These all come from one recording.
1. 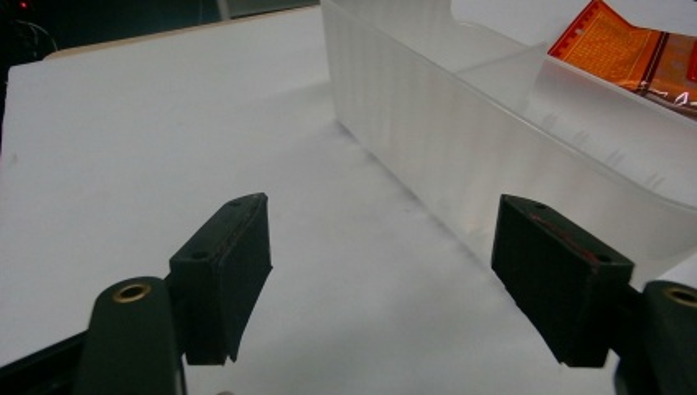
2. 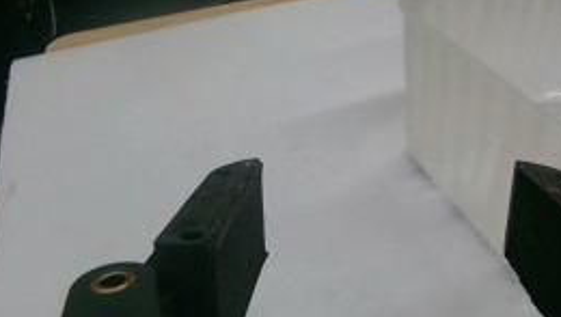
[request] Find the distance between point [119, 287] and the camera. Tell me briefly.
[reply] 68 millimetres.
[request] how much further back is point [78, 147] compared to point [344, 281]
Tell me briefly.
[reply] Close to 99 millimetres.
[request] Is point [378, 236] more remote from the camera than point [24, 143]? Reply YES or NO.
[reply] NO.
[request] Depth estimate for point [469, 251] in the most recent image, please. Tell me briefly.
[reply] Around 219 millimetres.
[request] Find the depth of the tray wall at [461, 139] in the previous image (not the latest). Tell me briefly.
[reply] Around 163 millimetres.
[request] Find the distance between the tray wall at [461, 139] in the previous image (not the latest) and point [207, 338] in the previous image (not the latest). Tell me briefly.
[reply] About 134 millimetres.
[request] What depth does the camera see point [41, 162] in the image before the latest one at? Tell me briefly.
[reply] The depth is 252 millimetres.
